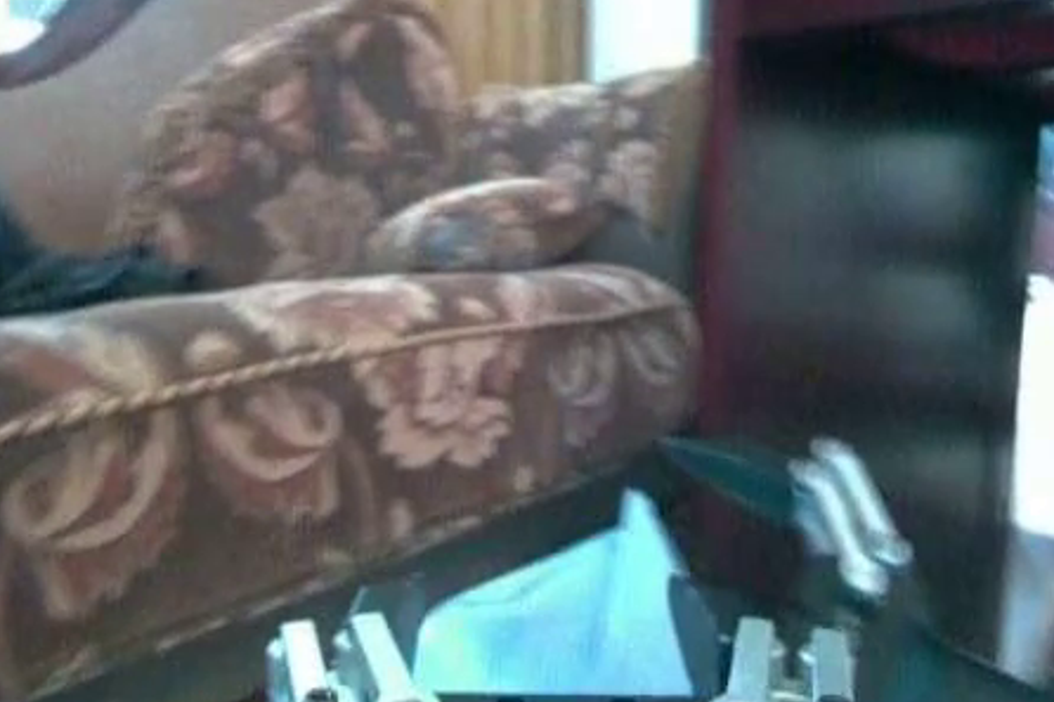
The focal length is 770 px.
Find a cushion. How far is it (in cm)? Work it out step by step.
Position in the image: (504, 225)
Edge pixels: (380, 228), (602, 220)
Apparent size = √((602 − 380)² + (228 − 220)²) = 222 px
True size ≈ 38.1 cm
Depth = focal length × true size / apparent size = 770 × 38.1 / 222 = 132.1 cm
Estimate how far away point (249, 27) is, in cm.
161.9
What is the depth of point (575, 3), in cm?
328.8
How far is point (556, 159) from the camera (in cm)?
150.0
